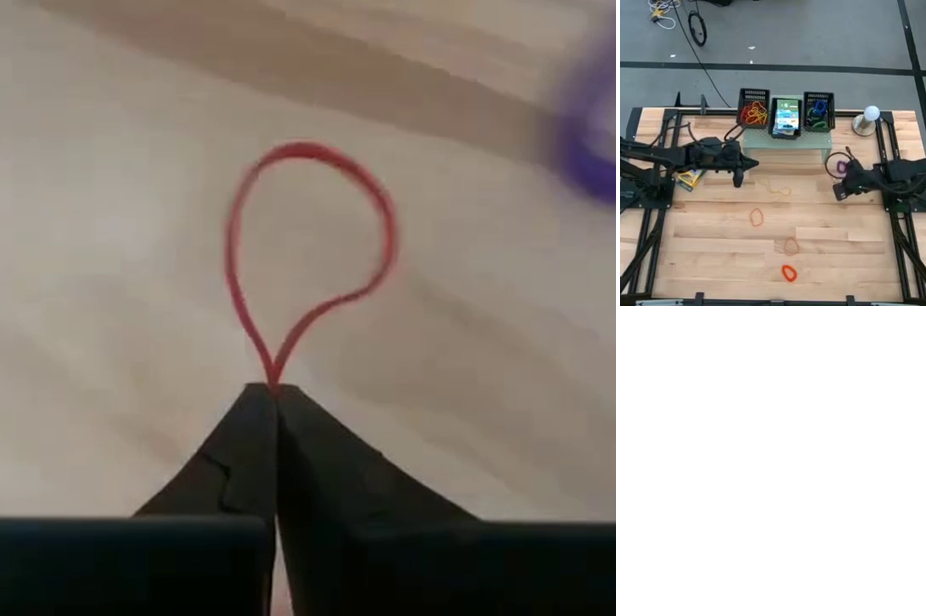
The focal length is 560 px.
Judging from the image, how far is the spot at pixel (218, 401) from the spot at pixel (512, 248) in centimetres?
9.3 cm

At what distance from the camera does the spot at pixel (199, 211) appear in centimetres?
Roughly 17.3 cm.

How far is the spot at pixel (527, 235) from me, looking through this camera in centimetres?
15.3 cm, roughly.

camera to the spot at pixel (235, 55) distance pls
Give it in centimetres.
Looks like 17.2 cm.

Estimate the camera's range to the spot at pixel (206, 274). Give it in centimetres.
The spot at pixel (206, 274) sits about 17.1 cm away.

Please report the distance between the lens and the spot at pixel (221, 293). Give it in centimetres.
Close to 17.0 cm.

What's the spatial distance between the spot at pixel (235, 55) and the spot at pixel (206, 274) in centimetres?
I get 6.9 cm.

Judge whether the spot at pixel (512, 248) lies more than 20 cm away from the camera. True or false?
false

